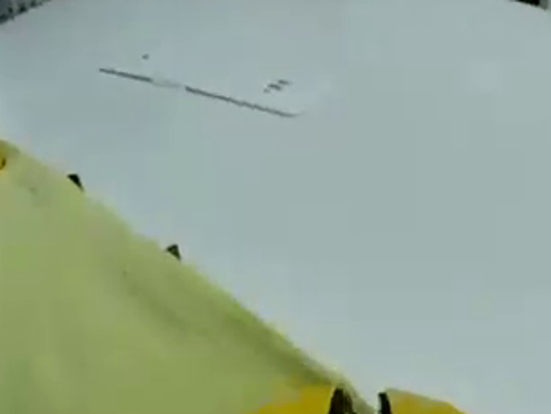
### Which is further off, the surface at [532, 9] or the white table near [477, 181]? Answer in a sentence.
Out of the surface at [532, 9] and the white table near [477, 181], the one further from the camera is the surface at [532, 9].

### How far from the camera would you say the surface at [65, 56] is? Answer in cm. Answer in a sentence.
The camera sees the surface at [65, 56] at a depth of 50 centimetres.

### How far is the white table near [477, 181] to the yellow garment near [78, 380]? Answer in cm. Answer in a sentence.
From the white table near [477, 181] to the yellow garment near [78, 380] it is 22 centimetres.

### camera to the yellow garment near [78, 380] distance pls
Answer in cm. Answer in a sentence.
The scene depth at the yellow garment near [78, 380] is 13 centimetres.

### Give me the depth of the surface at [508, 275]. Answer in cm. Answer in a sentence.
The surface at [508, 275] appears at a camera distance of 15 centimetres.

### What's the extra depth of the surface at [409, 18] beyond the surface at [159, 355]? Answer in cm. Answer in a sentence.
The front-to-back separation from the surface at [159, 355] back to the surface at [409, 18] is 30 centimetres.

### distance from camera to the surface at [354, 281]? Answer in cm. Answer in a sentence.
From the viewpoint of this photo, the surface at [354, 281] is 16 centimetres away.

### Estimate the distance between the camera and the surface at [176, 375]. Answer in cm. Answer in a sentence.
From where the picture was taken, the surface at [176, 375] is about 13 centimetres away.

